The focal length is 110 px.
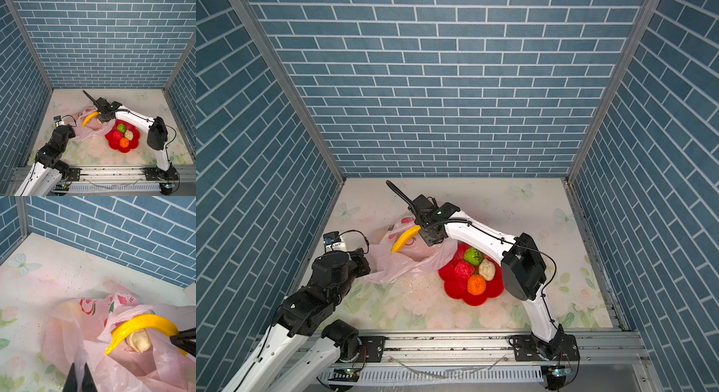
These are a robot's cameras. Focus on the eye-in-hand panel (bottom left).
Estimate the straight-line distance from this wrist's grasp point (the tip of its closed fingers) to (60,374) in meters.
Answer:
0.204

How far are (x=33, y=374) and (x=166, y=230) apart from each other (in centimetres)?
68.1

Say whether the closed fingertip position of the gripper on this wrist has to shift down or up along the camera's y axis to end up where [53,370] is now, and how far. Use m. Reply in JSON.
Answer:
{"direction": "down", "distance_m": 0.113}

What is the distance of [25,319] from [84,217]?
0.470 m

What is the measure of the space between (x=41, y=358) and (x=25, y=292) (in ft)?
0.651

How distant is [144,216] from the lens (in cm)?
51.0

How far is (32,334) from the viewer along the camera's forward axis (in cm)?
26.1

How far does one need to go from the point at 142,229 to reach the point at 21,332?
23.53 inches

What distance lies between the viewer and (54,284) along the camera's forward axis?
1.271 ft

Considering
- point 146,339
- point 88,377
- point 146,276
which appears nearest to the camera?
point 88,377

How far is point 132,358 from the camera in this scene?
32.4 cm

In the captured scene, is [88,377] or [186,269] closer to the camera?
[88,377]

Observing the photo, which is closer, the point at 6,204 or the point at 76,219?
the point at 6,204

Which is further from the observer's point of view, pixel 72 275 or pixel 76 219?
pixel 76 219

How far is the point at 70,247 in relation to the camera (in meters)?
0.556

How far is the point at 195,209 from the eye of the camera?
1.637 ft

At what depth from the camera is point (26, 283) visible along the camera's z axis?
344 mm

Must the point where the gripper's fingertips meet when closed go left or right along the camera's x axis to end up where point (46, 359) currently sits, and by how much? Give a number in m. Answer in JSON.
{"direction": "left", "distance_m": 0.111}

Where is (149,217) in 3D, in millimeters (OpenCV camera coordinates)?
(199, -284, 512)

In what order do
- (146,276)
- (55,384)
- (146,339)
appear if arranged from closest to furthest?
(55,384) → (146,339) → (146,276)

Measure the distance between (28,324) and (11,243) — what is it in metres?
0.405

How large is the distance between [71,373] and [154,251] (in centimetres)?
65.6

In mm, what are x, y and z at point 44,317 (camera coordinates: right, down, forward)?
(-160, 66, 301)

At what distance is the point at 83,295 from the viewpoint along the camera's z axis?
41.0 cm

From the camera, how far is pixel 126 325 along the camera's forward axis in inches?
9.07

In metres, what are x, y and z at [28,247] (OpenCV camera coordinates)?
(-0.309, -0.192, 0.450)

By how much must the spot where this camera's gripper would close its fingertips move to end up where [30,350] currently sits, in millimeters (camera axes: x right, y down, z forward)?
(-149, 74, 150)
